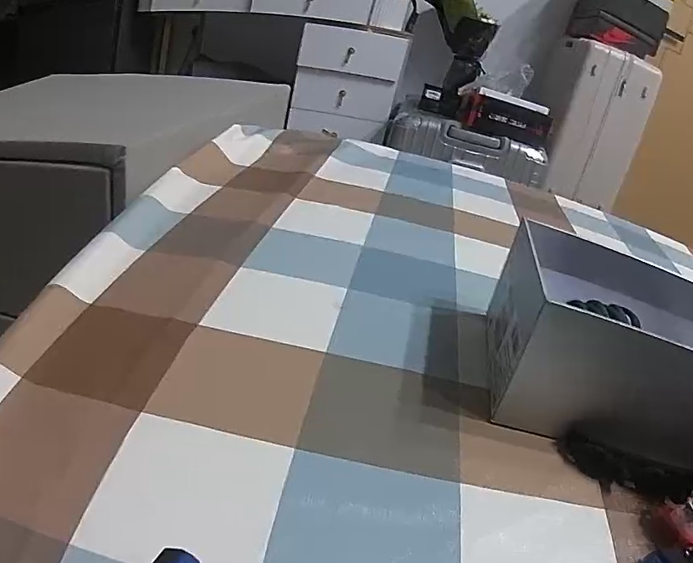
Compare the point at (326, 367) with the point at (86, 132): which one is closer to the camera?
The point at (326, 367)
For this image, is the camera closer to the point at (420, 38) or not, when compared with the point at (120, 191)?
No
If you measured from the camera, would the point at (372, 55) or the point at (179, 66) be closer?
The point at (372, 55)
is the point at (49, 256) closer than 0.6 m to the camera
Yes
Calculate the distance from the point at (326, 367) to the point at (49, 256).
Approx. 0.299 m
